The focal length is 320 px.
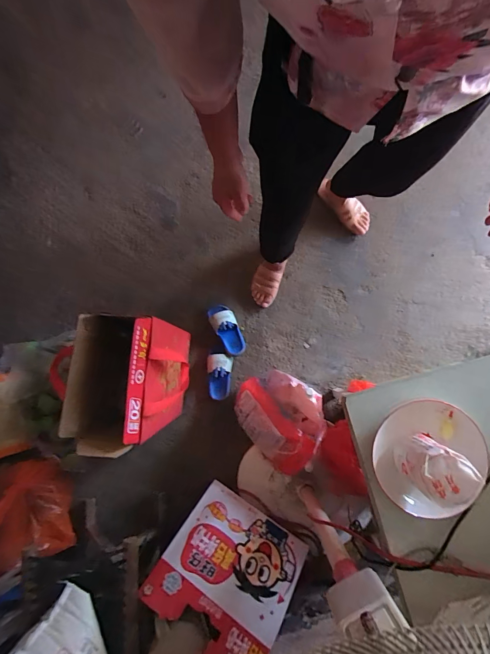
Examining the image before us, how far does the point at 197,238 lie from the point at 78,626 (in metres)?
1.12

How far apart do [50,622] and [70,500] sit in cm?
36.9

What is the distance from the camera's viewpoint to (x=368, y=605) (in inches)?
18.71

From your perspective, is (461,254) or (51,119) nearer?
(461,254)

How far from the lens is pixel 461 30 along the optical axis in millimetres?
217

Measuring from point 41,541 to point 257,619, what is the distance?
25.42 inches

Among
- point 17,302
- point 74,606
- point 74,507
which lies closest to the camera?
point 74,606

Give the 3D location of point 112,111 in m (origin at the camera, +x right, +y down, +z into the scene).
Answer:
(-0.531, -0.862, 1.298)

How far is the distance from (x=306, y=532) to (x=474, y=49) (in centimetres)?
120.0

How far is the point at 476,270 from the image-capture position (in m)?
1.16

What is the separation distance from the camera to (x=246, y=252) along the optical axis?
1172mm

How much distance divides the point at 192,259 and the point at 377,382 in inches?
31.14

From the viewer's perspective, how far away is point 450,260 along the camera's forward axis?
116.5 centimetres

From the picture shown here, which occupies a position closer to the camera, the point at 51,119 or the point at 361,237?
the point at 361,237

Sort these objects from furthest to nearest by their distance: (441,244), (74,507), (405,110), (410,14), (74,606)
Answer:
(441,244) > (74,507) > (74,606) > (405,110) > (410,14)

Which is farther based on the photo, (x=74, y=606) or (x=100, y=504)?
(x=100, y=504)

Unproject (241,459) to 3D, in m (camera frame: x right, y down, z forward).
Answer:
(-0.012, 0.444, 1.089)

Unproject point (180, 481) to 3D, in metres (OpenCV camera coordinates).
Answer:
(-0.212, 0.505, 1.060)

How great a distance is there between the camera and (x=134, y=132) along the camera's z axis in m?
1.26

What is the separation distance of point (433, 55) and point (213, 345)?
1.00 m

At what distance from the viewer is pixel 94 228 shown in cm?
119.1

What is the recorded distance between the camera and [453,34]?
22.2 centimetres

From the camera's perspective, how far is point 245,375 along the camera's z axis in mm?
1119
